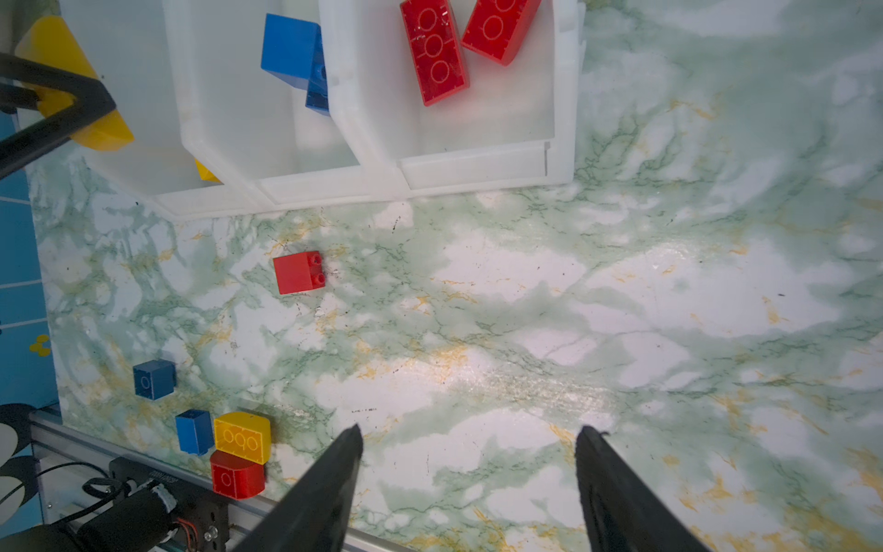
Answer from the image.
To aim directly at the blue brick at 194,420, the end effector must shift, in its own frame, down.
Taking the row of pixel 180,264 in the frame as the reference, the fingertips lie below it.
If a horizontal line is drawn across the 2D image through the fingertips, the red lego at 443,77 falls above it.
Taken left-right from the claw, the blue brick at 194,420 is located 11.1 inches left.
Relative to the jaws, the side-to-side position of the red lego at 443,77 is 0.4 inches left.
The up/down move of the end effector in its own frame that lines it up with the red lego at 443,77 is 4.0 inches up.
